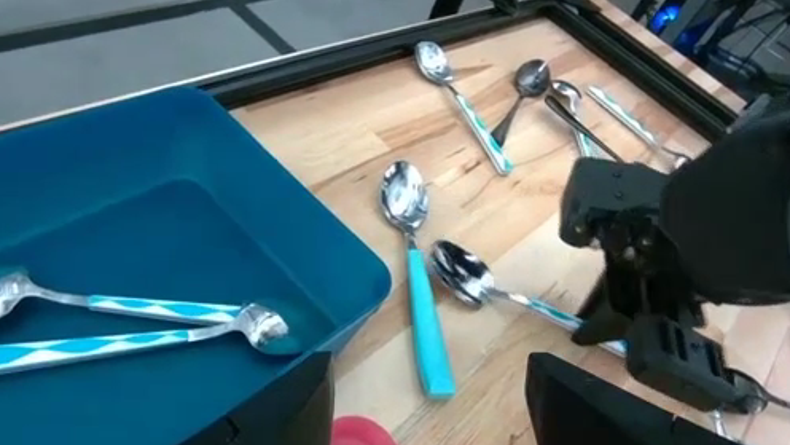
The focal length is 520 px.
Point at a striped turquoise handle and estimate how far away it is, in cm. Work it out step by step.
Location: (199, 313)
Edge pixels: (87, 304), (235, 316)
Span in pixels = √((235 − 87)² + (316 − 304)²) = 148 px
Real span ≈ 7.9 cm
Distance from the camera = focal length × real span / span in pixels = 520 × 7.9 / 148 = 27.8 cm
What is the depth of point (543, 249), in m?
0.432
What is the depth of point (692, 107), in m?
0.647
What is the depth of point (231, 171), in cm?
33.0
